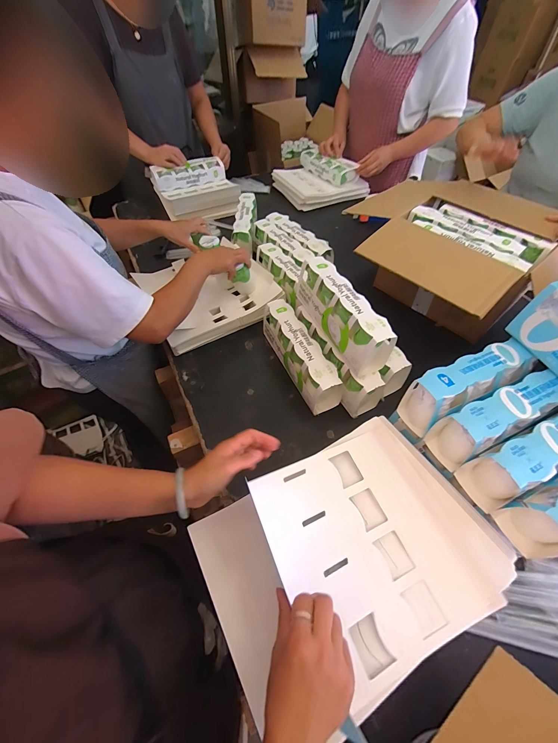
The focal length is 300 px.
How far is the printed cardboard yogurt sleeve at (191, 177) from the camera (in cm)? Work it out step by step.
Endpoints: (151, 183), (225, 170)
Real size ≈ 30.0 cm
Size in the image = sqrt((225 - 151)^2 + (183 - 170)^2) = 75 px
Distance = focal length * real size / size in the image = 300 * 30.0 / 75 = 120.0 cm
